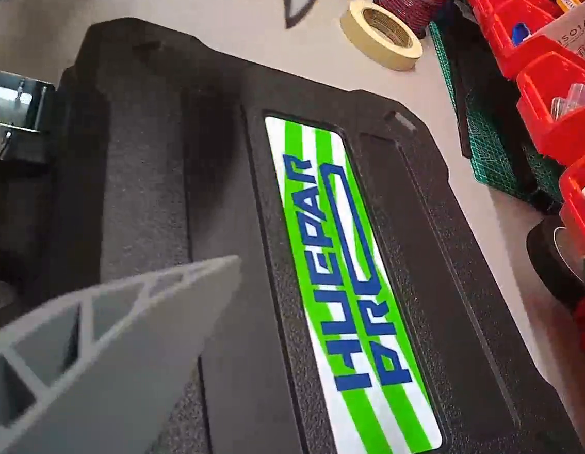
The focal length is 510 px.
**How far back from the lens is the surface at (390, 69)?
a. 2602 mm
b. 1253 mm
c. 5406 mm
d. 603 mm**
d. 603 mm

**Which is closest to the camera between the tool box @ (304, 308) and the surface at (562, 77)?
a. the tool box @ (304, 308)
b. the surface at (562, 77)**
a. the tool box @ (304, 308)

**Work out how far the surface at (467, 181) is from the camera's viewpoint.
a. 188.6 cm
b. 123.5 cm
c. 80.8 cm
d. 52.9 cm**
d. 52.9 cm

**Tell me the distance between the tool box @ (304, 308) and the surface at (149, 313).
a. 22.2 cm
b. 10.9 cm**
b. 10.9 cm

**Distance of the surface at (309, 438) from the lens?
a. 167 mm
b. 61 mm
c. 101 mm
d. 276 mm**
a. 167 mm

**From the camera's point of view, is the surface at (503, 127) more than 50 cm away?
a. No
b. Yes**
b. Yes

